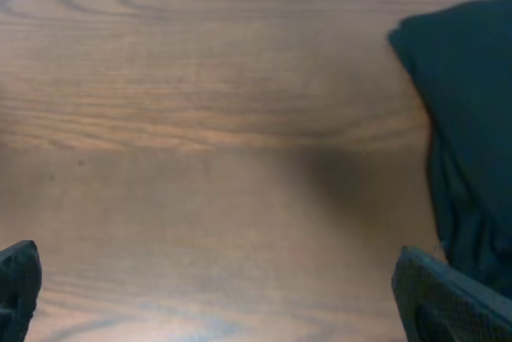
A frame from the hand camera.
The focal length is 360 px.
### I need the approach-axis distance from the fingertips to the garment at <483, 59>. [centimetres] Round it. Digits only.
32

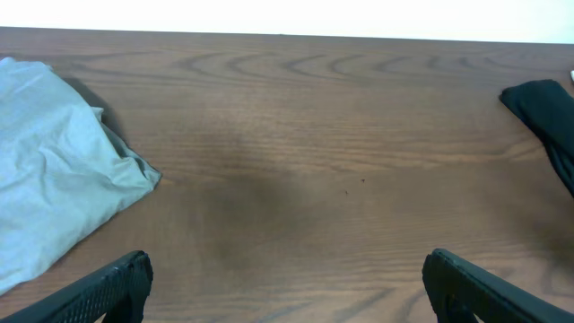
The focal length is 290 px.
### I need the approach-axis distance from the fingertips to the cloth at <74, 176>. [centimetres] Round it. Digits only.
24

